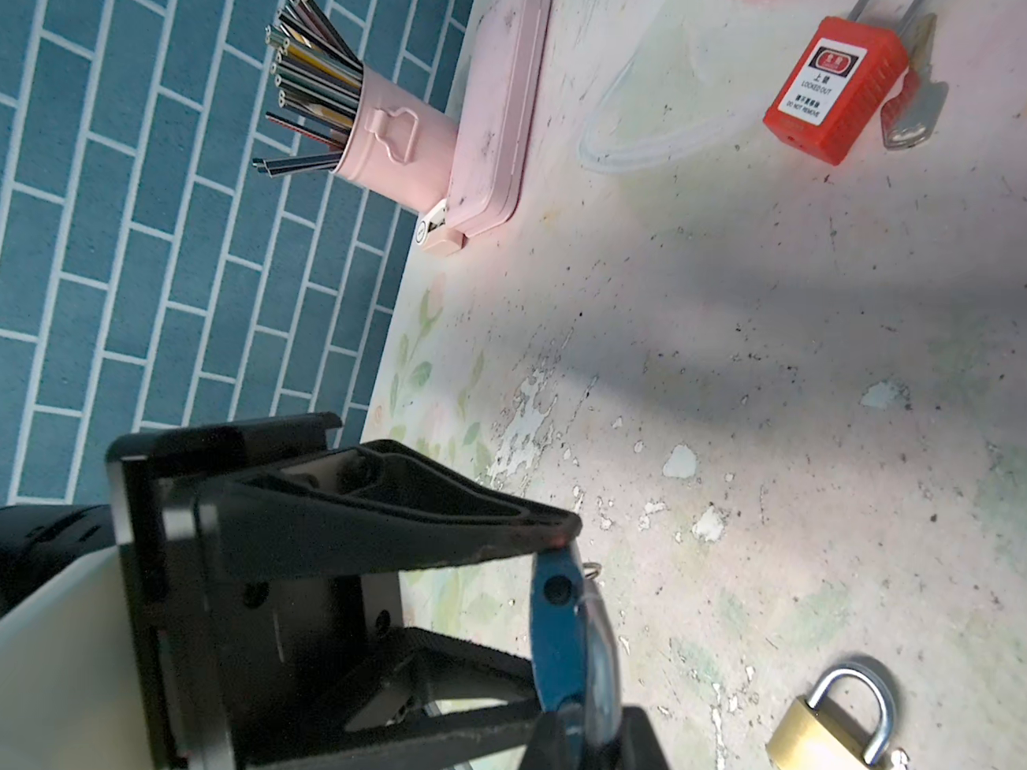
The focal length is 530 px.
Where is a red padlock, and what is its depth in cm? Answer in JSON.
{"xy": [853, 62], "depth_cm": 22.4}
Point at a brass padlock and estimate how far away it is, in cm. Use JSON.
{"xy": [816, 755], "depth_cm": 20.2}
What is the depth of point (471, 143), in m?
0.476
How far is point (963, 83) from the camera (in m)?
0.209
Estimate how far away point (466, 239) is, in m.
0.524
